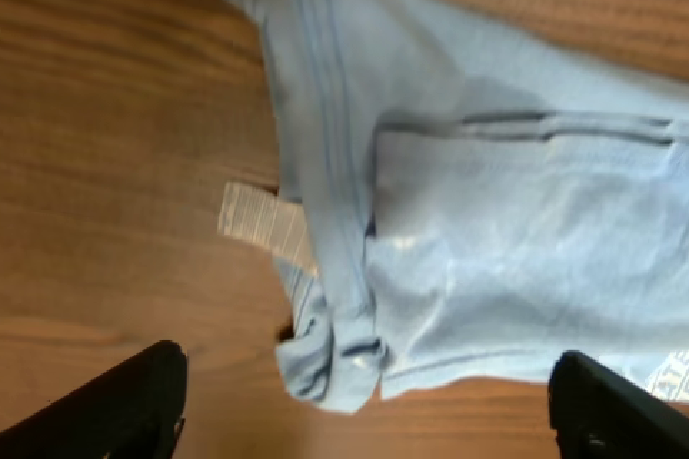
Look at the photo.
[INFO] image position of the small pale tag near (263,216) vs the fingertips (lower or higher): Higher
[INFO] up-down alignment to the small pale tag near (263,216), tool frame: Down by 0.8 in
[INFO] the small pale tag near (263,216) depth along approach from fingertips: 4.1 in
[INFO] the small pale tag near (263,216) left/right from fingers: Left by 1.8 in
